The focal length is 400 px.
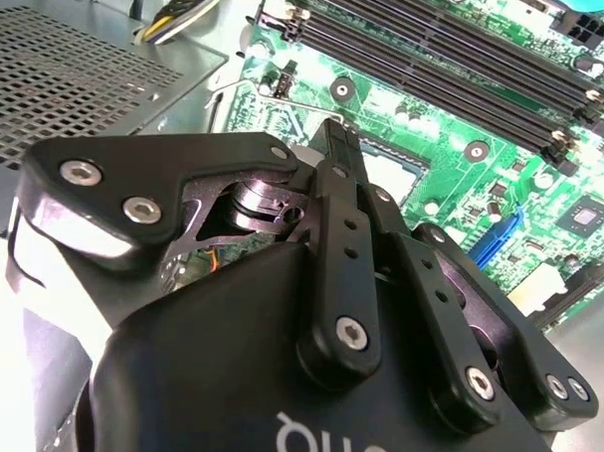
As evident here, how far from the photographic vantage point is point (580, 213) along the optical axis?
211mm

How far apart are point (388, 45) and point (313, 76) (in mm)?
38

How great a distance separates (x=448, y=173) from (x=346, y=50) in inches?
3.32

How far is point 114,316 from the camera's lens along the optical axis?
0.067 m

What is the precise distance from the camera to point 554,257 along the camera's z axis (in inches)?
9.06

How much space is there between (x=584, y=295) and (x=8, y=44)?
1.000 ft

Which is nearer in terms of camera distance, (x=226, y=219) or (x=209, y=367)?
(x=209, y=367)

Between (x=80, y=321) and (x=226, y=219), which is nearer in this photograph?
(x=80, y=321)

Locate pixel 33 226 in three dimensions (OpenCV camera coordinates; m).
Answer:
(-0.050, 0.000, 0.072)

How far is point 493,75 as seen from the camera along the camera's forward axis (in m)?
0.174

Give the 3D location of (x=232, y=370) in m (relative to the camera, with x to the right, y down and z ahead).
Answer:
(-0.011, 0.023, 0.062)

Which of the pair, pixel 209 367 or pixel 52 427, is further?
pixel 52 427

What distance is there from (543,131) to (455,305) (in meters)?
0.136

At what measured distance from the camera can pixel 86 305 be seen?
0.227 feet

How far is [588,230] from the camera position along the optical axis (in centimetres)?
21.6

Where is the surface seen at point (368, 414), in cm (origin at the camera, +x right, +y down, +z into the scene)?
(1.1, 3.2, 6.7)

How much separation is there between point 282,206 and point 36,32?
122 millimetres

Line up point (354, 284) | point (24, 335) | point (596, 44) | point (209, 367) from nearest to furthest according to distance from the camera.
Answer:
point (209, 367)
point (354, 284)
point (24, 335)
point (596, 44)

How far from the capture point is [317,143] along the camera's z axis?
0.159 m

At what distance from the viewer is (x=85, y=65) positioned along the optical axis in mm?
147

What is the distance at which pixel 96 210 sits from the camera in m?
0.070

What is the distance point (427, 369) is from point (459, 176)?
15.5 centimetres

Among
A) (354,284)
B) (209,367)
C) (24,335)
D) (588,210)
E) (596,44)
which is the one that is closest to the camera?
(209,367)
